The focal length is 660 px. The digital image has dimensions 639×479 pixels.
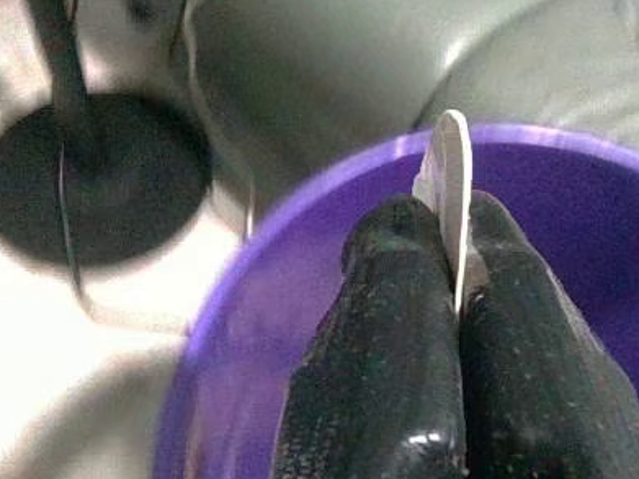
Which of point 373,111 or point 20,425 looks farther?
point 20,425

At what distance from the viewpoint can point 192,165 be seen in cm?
91.6

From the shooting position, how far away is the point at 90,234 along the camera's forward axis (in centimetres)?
86.0

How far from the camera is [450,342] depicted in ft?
0.21

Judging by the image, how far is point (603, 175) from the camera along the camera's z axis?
29.6cm

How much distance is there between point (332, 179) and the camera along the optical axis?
0.882ft

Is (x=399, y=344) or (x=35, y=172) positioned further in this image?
(x=35, y=172)

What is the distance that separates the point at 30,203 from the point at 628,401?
91.3cm

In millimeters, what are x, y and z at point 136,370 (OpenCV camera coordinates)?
(-211, 150, 813)

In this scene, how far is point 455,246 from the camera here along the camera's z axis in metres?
0.08

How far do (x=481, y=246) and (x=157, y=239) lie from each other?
0.82m

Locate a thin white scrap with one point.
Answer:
(448, 152)

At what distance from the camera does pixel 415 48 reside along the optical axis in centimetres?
55.0

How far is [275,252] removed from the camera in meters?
0.26

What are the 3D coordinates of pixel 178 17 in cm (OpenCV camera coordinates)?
(-15.3, -24.4, 72.8)

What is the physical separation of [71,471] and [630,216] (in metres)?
0.66

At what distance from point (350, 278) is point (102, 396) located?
0.79 m

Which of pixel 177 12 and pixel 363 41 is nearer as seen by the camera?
pixel 363 41
